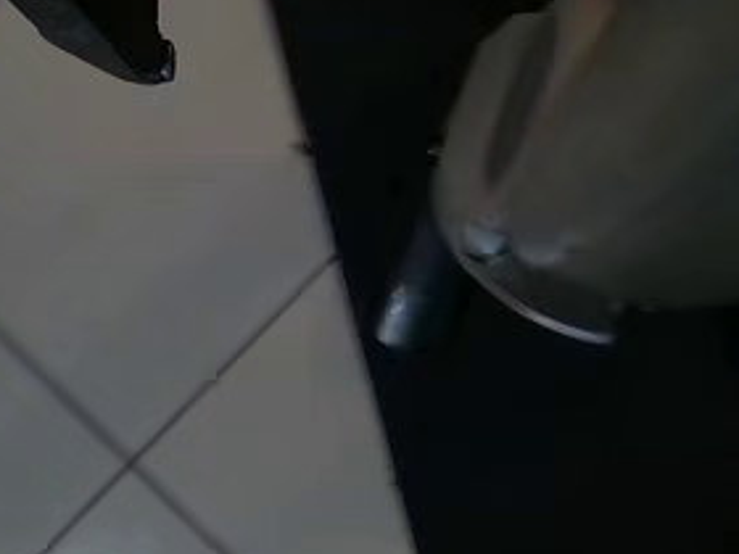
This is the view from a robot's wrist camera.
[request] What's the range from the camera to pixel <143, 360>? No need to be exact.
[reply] 63 centimetres
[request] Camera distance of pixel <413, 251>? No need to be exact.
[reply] 65 centimetres
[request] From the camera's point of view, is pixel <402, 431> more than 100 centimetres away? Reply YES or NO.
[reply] NO
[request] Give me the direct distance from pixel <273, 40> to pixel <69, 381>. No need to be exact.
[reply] 24 centimetres
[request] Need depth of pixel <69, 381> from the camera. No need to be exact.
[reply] 63 centimetres
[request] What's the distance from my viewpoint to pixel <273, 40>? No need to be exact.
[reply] 66 centimetres
